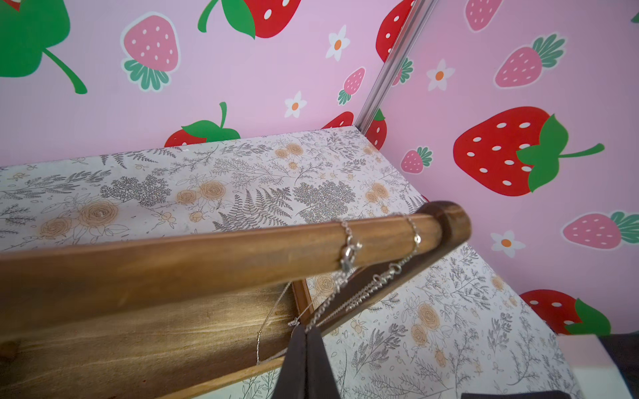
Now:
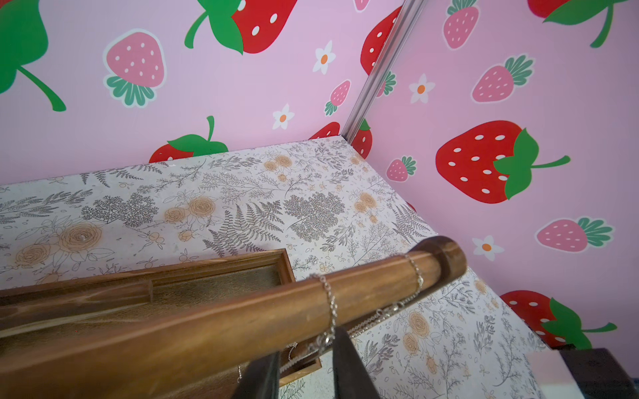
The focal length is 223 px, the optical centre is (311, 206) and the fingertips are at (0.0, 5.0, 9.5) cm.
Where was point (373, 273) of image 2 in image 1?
[366, 226]
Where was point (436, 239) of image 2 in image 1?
[438, 202]
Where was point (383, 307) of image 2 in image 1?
[378, 268]
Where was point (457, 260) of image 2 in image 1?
[461, 223]
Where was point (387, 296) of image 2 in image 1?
[379, 250]
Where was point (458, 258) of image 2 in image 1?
[462, 221]
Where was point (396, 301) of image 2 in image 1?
[391, 262]
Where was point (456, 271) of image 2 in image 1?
[458, 234]
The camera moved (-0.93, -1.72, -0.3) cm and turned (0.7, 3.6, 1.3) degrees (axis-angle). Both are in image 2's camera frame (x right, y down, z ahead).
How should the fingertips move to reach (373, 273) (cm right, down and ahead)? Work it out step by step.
In image 1: (366, 226)
Lens distortion: small
Without the rotation = (366, 226) rotated by (-0.7, -3.6, -1.3) degrees = (352, 227)
Parallax in y = 227 − 273 = -46 px
Pixels from centre = 227 − 206 = 21 px
Depth = (focal length × move down − pixels from centre × move ahead) / parallax = (223 × (-1.72) − 21 × (-0.3)) / (-46) = (-383.56 − (-6.3)) / (-46) = -377.26 / (-46) = 8.2 cm
Right of the camera ≈ 2.3 cm
Down from the camera ≈ 2.3 cm
From the fingertips = (right, down, depth) − fingertips = (2.3, 2.3, 8.2) − (0.0, 5.0, 9.5) = (2.3, -2.7, -1.3) cm
Between the fingers? no
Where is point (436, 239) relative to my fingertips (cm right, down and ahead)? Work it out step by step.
In image 1: (438, 202)
Lens distortion: small
Without the rotation = (438, 202) rotated by (-0.7, -3.6, -1.3) degrees = (420, 202)
Parallax in y = 202 − 239 = -37 px
Pixels from centre = 202 − 206 = -4 px
Depth = (focal length × move down − pixels from centre × move ahead) / parallax = (223 × (-1.72) − (-4) × (-0.3)) / (-37) = (-383.56 − 1.2) / (-37) = -384.76 / (-37) = 10.4 cm
Right of the camera = (x − centre x) × depth / focal length = (436 − 311) × 10.4 / 223 = 5.8 cm
Down from the camera = (y − centre y) × depth / focal length = (239 − 206) × 10.4 / 223 = 1.5 cm
From the fingertips = (right, down, depth) − fingertips = (5.8, 1.5, 10.4) − (0.0, 5.0, 9.5) = (5.8, -3.5, 0.9) cm
Between the fingers? no
